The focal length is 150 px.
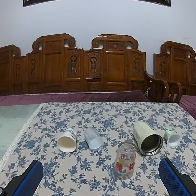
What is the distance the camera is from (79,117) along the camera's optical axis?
767mm

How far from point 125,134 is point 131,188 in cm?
29.4

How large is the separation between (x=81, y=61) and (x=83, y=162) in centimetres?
130.1

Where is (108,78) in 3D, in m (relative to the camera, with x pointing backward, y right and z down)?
(-1.603, 0.111, -0.213)

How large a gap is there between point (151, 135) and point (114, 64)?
1207mm

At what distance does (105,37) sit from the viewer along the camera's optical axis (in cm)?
154.0

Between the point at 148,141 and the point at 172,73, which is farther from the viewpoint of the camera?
the point at 172,73

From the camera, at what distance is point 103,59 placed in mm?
1583

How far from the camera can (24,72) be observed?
159.4 cm

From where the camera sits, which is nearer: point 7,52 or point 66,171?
point 66,171

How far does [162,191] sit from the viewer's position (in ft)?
1.057

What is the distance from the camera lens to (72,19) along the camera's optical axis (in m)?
1.495

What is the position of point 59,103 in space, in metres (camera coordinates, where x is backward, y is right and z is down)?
(-0.961, -0.265, 0.031)

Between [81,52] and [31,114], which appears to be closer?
[31,114]

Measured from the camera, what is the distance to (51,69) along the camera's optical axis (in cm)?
159.2

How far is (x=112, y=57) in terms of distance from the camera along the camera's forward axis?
158.1 cm

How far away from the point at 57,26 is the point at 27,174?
5.744 feet
